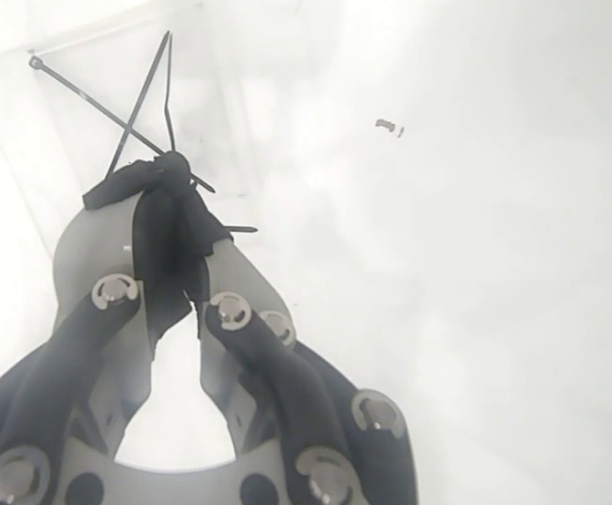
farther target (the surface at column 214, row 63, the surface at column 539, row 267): surface at column 539, row 267
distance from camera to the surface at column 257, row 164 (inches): 7
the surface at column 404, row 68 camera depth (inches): 7
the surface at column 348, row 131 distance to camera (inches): 7
